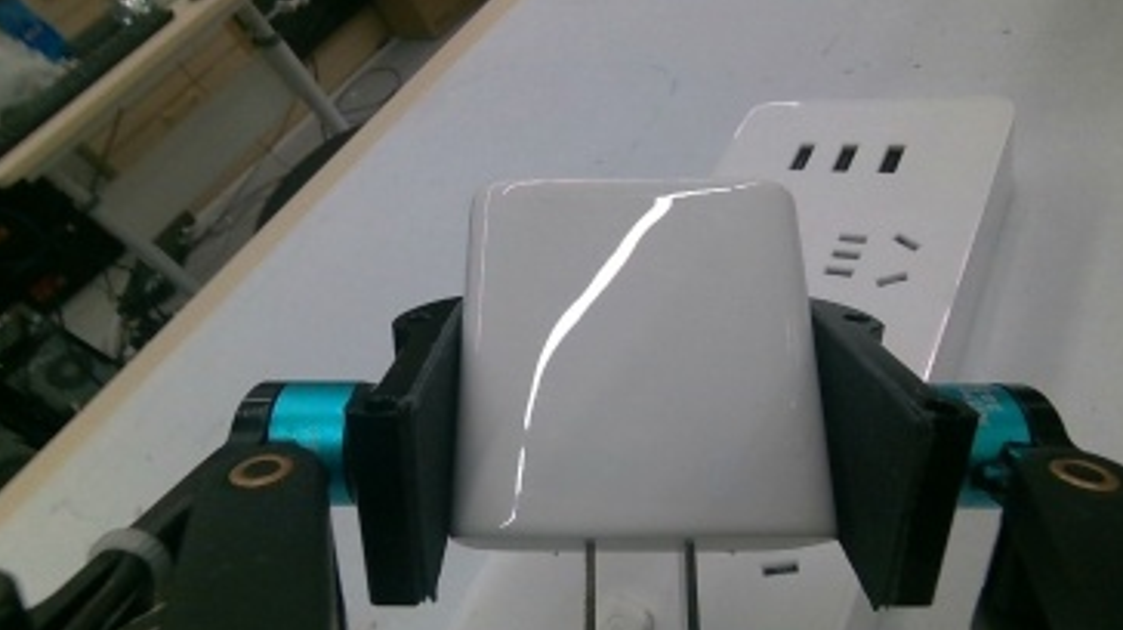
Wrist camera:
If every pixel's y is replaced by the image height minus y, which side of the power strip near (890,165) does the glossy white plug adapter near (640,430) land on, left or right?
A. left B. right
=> A. left
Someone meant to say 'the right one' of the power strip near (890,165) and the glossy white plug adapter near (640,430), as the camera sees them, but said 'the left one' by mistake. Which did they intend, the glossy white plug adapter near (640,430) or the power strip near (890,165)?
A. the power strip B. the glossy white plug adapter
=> A. the power strip
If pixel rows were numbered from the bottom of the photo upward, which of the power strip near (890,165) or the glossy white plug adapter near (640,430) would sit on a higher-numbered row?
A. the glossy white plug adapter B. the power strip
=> B. the power strip
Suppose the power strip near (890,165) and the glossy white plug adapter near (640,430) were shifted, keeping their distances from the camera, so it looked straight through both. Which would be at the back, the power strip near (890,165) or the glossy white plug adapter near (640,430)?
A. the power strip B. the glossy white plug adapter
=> A. the power strip
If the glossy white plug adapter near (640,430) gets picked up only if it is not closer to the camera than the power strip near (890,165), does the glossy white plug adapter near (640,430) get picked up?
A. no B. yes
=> A. no
